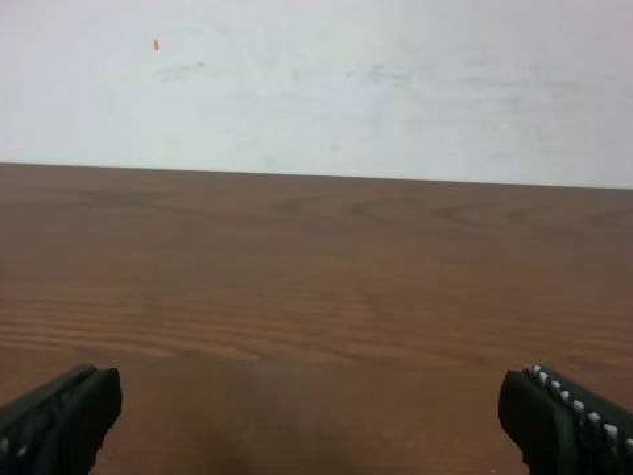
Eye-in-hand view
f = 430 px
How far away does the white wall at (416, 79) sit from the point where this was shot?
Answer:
Estimated at 563 mm.
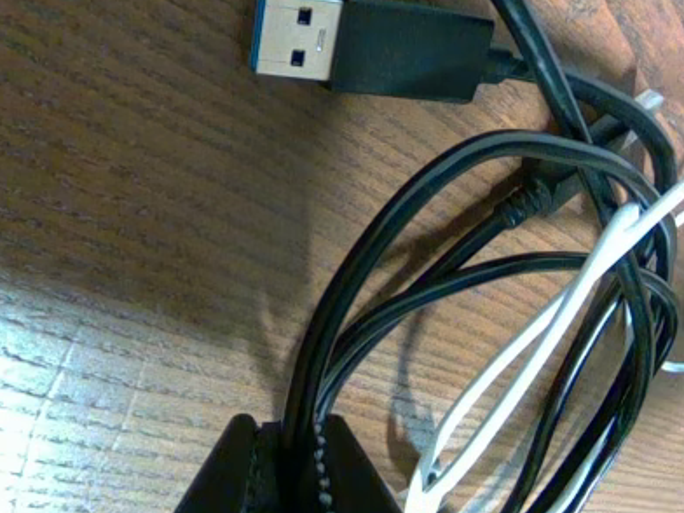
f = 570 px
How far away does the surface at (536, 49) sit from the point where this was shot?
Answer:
Estimated at 109 mm.
